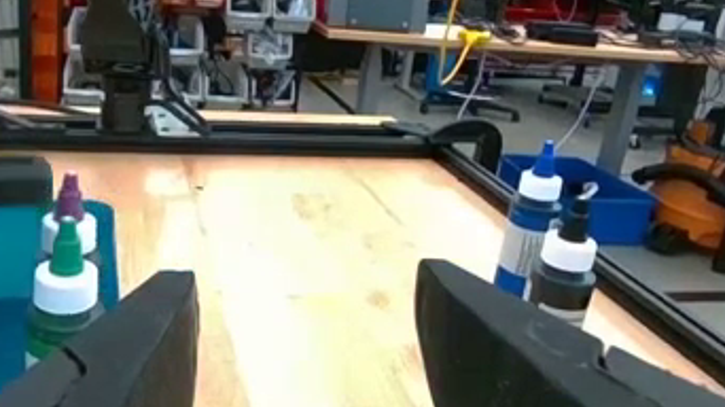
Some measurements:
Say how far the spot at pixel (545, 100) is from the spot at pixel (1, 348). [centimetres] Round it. Straight line: 407 centimetres.
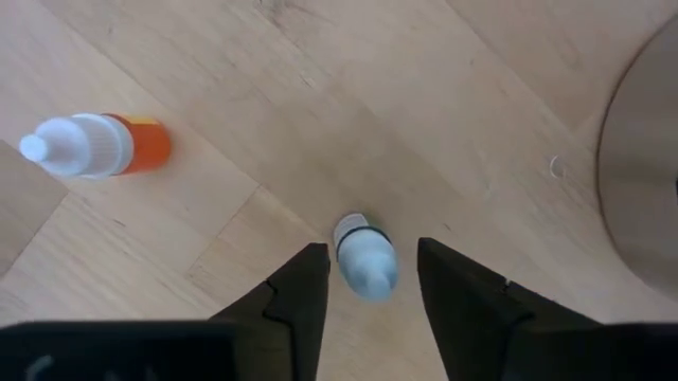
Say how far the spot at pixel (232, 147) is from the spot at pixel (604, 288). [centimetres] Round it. Straight line: 16 centimetres.
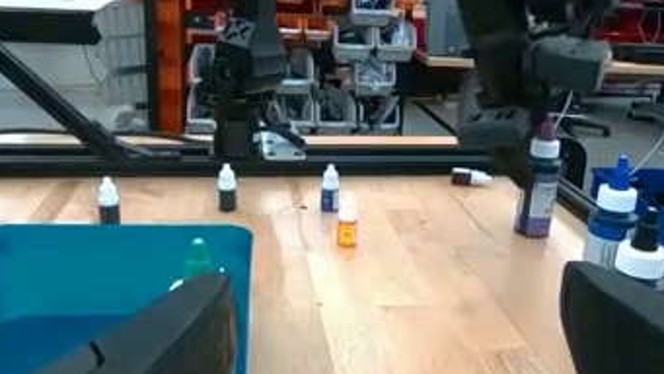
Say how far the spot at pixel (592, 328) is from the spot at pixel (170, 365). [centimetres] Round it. Straight line: 6 centimetres.
